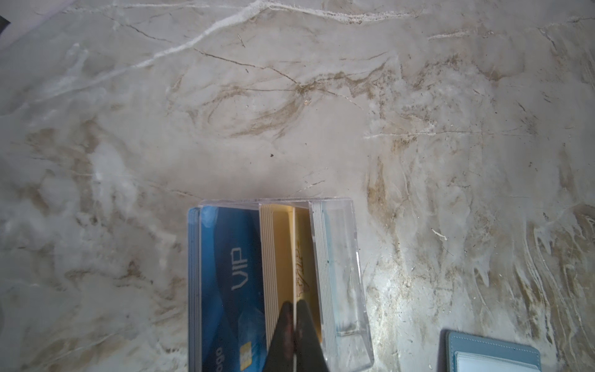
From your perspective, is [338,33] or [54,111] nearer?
[54,111]

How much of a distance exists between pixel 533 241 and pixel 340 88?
0.261 metres

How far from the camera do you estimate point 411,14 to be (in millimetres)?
256

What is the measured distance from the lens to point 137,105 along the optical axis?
0.179 metres

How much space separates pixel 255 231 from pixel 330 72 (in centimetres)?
17.7

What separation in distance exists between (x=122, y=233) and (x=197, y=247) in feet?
0.332

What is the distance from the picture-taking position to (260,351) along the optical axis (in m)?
0.118

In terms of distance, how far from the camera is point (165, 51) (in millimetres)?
192

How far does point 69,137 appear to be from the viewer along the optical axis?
0.542ft

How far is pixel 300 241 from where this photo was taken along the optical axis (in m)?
0.136

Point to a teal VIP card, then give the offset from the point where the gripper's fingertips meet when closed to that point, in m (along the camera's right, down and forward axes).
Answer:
(231, 263), offset (-0.033, -0.016, 0.020)

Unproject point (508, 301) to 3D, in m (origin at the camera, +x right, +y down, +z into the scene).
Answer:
(0.215, 0.099, 0.209)

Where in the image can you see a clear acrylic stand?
(345, 257)

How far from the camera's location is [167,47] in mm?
193

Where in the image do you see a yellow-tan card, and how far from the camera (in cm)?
[304, 257], 13.5 cm

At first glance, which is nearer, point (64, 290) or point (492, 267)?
point (64, 290)

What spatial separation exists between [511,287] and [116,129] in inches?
15.53

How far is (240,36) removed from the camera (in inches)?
8.22

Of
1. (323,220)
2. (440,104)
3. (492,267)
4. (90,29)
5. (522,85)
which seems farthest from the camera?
(522,85)

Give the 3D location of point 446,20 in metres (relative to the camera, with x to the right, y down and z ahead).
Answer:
(0.193, -0.207, 0.266)
